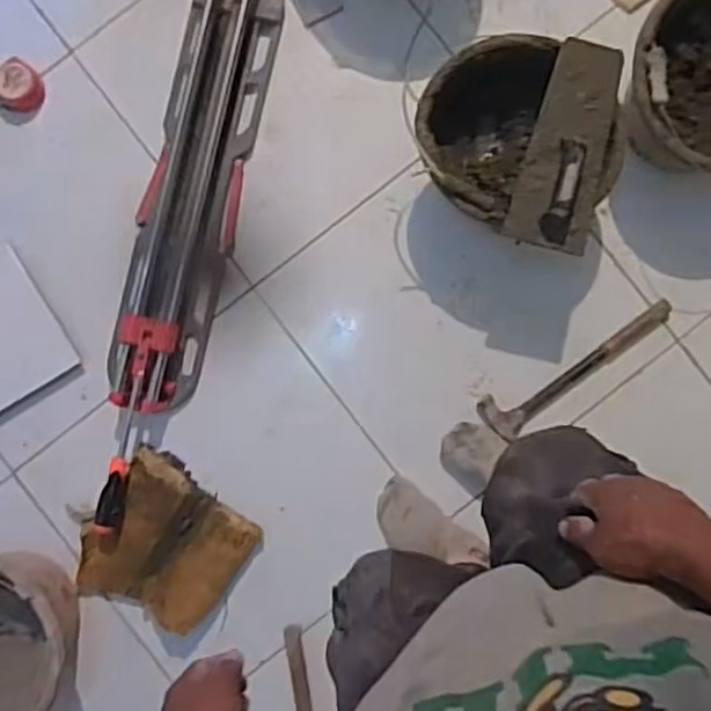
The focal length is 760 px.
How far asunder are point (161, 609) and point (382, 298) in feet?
2.060

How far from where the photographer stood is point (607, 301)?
1271 mm

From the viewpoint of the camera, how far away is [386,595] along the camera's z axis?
0.758 m

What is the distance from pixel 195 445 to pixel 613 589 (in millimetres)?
906

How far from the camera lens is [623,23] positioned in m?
1.249

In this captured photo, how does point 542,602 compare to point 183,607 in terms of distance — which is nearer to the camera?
point 542,602

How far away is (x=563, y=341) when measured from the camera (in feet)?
4.183

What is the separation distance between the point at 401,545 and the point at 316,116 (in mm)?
735

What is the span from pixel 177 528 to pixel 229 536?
0.287 feet

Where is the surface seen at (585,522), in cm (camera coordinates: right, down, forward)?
(17.8, 12.9, 58.4)

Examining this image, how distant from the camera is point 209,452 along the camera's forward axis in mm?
1301

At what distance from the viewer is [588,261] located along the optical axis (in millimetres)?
1275

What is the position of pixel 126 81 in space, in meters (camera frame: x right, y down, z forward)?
(-0.387, -0.464, 1.309)

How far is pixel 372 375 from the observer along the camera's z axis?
1303 mm

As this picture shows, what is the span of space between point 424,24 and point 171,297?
0.626m

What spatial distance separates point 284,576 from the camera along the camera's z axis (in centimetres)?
128.3

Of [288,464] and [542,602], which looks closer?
[542,602]

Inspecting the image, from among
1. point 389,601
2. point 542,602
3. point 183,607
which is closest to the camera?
point 542,602

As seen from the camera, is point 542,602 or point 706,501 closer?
point 542,602

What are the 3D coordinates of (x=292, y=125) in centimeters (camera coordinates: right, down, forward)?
(-10.6, -39.0, 130.7)

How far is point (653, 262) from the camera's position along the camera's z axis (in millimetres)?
1268

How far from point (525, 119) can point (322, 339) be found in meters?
0.483

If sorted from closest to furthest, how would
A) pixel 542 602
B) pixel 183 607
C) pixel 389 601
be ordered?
pixel 542 602 < pixel 389 601 < pixel 183 607
